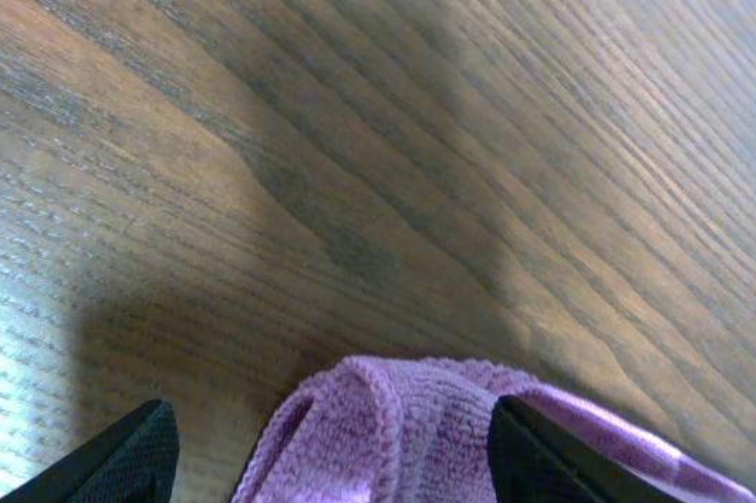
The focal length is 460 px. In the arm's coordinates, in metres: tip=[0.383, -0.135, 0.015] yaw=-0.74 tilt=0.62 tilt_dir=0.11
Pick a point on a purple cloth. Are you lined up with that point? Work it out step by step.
Purple cloth: at (373, 441)
Spot straight below the gripper: (280, 389)
Gap right in the picture ~ 0.017 m
Gap up in the picture ~ -0.009 m
Picture right, in the arm's axes = (cos(yaw), sin(yaw)) = (cos(-0.74), sin(-0.74)) = (0.738, -0.674)
Picture up, in the arm's axes = (-sin(yaw), cos(yaw)) = (0.674, 0.738)
Move = gap right * picture right + gap up * picture up = 0.017 * (0.738, -0.674) + (-0.009) * (0.674, 0.738) = (0.006, -0.018) m
Target = tip + move = (0.383, -0.135) + (0.006, -0.018) = (0.389, -0.153) m
Distance to move = sqrt(0.006**2 + (-0.018)**2) = 0.019 m
Lined up (within 0.02 m)? 0.019 < 0.02, so yes
